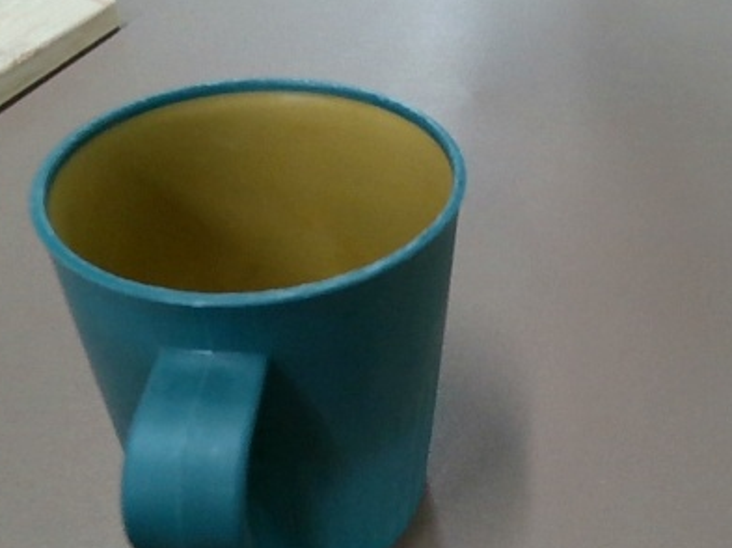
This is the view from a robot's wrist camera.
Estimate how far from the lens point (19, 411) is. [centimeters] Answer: Depth: 21.1 cm.
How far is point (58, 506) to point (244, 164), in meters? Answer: Estimated: 0.100 m.
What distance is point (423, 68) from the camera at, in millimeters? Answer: The camera is 416 mm from point (423, 68).
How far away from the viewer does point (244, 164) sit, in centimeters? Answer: I'd say 17.2 cm.
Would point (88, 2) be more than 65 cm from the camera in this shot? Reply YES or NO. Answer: NO
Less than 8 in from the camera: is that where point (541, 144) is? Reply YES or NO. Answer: NO
